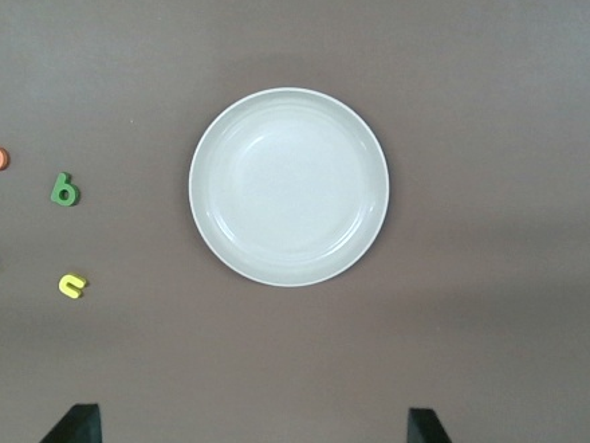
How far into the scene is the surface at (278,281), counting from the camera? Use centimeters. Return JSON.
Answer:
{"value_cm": 53.9}
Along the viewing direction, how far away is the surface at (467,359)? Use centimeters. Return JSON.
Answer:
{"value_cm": 56.9}
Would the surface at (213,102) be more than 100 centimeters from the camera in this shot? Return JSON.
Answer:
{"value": false}
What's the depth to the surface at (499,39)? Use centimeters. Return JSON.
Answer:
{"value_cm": 50.8}
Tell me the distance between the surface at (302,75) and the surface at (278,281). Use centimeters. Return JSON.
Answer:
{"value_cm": 20.9}
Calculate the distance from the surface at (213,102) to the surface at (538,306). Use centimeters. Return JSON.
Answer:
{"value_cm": 40.5}
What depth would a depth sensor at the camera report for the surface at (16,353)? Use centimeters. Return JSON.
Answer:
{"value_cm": 58.0}
